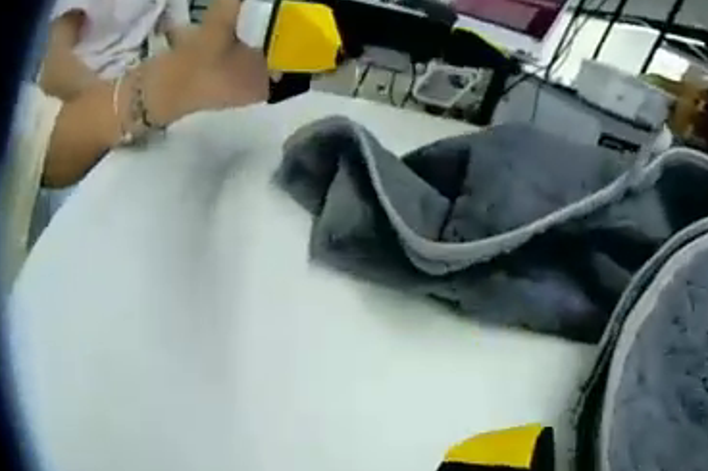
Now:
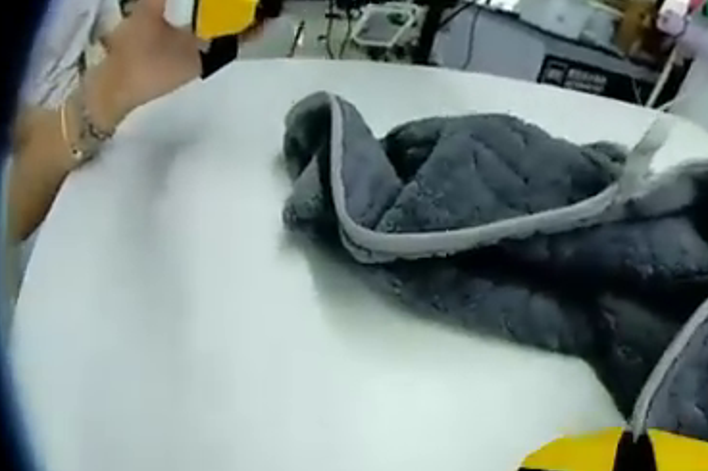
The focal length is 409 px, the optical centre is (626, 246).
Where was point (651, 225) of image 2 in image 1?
moved
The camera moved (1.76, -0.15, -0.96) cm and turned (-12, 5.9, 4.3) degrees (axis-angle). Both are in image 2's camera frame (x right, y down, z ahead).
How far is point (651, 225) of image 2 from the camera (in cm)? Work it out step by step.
Match in image 1: it moved, so can't triangulate
Depth: about 19.8 cm
